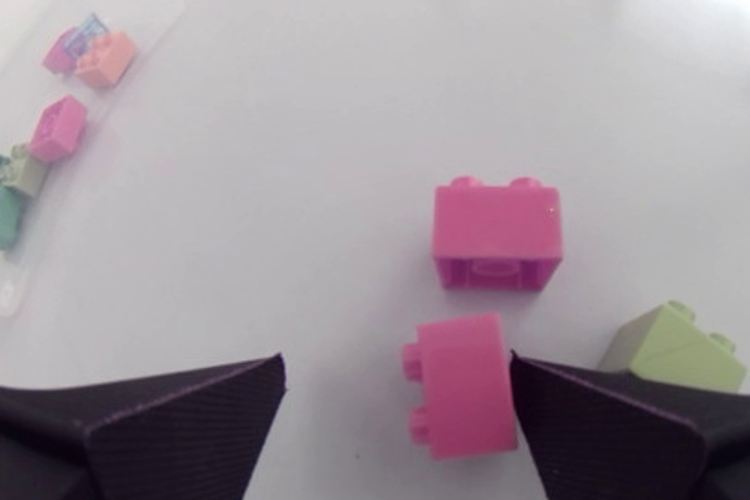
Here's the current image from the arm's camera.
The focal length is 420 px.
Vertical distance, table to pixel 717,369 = 3 cm
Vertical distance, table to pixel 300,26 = 0 cm
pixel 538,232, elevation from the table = 3 cm
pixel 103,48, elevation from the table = 2 cm
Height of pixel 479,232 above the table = 3 cm
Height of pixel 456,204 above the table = 3 cm
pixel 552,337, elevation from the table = 0 cm
